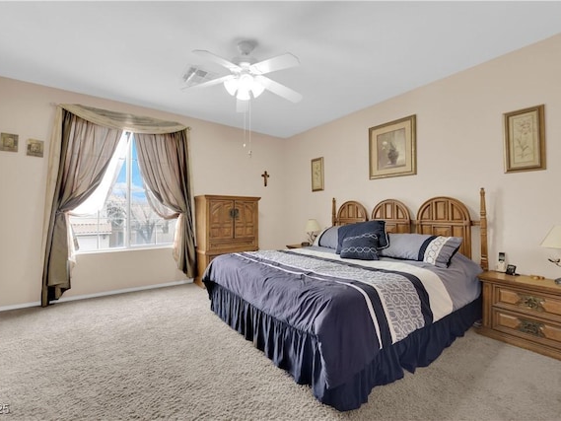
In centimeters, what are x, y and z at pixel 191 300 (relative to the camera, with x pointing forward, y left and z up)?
(354, 118, -119)

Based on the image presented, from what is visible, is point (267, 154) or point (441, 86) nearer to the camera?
point (441, 86)

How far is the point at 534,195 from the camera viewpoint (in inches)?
103

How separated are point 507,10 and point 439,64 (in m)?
0.77

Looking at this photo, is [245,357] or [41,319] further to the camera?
[41,319]

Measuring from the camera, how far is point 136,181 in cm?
401

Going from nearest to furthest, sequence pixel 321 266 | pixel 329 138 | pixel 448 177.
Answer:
pixel 321 266, pixel 448 177, pixel 329 138

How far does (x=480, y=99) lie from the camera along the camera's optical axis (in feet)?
9.74

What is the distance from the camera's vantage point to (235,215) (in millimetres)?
4393

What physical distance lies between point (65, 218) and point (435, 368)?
426 centimetres

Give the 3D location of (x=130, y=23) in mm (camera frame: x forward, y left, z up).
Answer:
(2199, 1249, 1556)

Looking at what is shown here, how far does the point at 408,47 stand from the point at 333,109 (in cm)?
159

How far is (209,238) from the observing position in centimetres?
411

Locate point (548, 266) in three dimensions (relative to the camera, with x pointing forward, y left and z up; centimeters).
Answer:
(253, -239, -50)

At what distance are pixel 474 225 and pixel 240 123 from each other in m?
3.72

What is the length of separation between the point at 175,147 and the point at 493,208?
13.7ft

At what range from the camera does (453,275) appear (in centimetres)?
249

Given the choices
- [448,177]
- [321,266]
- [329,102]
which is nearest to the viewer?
[321,266]

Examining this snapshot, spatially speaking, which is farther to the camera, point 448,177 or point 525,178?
point 448,177

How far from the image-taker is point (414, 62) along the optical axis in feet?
9.47

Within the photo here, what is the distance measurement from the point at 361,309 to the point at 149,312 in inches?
99.7

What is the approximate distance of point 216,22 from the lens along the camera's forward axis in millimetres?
2192

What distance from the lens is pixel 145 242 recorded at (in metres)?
4.11
